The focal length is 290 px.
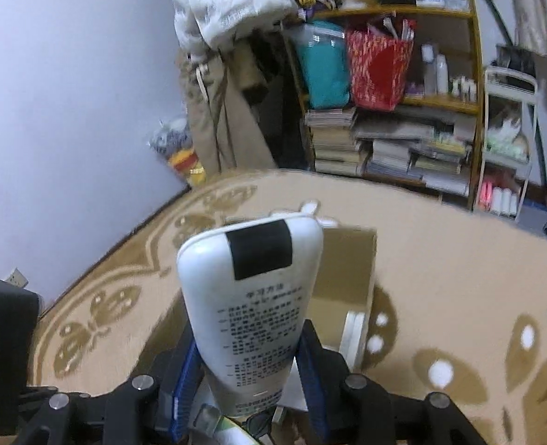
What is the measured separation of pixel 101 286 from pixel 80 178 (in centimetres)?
80.9

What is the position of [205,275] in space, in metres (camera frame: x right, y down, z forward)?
(-0.017, 0.013, 0.068)

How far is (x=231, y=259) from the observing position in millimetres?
68

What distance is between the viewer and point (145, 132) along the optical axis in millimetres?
1172

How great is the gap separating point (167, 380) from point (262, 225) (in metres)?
0.05

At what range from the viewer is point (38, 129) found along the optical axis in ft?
2.63

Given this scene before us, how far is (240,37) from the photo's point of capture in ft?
2.85

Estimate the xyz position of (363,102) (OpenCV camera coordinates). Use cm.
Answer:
(30.1, -40.2, 86.7)

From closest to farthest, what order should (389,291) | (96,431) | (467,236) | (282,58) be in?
(96,431) < (389,291) < (467,236) < (282,58)

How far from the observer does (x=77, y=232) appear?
3.356ft

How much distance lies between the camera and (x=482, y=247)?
317mm

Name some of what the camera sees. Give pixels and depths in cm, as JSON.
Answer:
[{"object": "white remote control", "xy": [250, 299], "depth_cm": 7.6}]

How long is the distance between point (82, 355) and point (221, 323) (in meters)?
0.37

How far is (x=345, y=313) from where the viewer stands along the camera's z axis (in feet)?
0.95

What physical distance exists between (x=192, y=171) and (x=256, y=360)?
1.22 meters

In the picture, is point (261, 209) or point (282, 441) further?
point (261, 209)

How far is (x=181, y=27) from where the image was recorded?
0.80m

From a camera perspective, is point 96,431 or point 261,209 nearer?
point 96,431
